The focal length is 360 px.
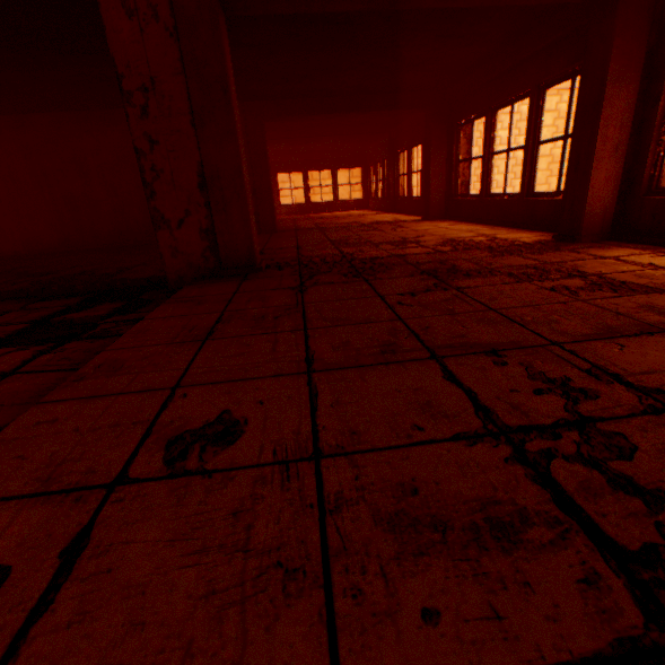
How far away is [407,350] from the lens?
168cm

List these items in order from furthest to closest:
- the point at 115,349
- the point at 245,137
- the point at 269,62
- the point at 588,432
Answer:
1. the point at 245,137
2. the point at 269,62
3. the point at 115,349
4. the point at 588,432

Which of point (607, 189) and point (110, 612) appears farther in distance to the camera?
point (607, 189)

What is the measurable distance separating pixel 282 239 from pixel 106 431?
20.3 ft

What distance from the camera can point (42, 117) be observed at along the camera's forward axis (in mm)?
7437

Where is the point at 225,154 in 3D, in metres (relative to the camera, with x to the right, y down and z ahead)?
(-1.03, -1.71, 3.53)

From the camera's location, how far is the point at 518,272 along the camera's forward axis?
2.99 m

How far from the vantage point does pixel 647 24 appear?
3.51 m

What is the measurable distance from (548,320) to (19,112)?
9863 millimetres

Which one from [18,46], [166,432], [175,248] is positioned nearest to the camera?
[166,432]

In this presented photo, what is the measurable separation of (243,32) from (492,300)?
15.3 ft

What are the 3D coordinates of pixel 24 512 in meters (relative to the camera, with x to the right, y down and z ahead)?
(-0.79, 0.46, 0.92)

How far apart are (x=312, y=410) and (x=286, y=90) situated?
7643mm

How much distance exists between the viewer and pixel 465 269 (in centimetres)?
327

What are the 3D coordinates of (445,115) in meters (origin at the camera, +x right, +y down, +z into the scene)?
(2.52, -4.82, 8.12)

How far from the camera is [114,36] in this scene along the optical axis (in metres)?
3.16

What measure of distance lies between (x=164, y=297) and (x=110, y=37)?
7.29ft

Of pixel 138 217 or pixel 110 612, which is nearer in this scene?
pixel 110 612

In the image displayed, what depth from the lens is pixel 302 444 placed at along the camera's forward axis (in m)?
1.09

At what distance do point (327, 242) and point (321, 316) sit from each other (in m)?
4.09

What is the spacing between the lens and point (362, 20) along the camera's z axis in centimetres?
447

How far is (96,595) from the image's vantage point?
27.5 inches

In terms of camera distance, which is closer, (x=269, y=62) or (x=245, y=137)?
(x=269, y=62)
